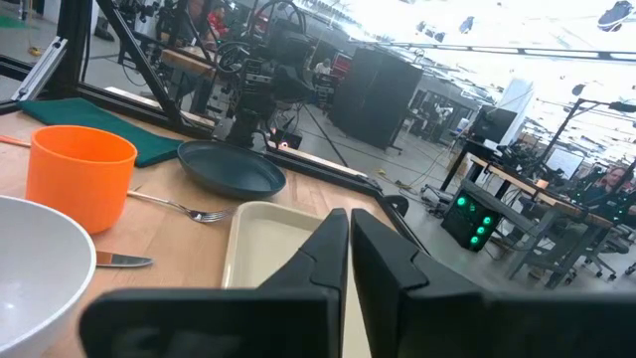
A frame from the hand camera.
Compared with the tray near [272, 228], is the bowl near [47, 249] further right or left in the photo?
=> left
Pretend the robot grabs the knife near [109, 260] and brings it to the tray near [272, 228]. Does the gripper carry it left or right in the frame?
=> right
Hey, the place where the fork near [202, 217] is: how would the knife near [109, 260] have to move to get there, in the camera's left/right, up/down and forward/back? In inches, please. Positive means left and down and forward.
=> (-1.8, -1.0, +5.0)
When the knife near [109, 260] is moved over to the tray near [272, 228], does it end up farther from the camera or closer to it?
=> farther
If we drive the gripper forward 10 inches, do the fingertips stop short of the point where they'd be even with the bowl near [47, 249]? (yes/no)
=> no
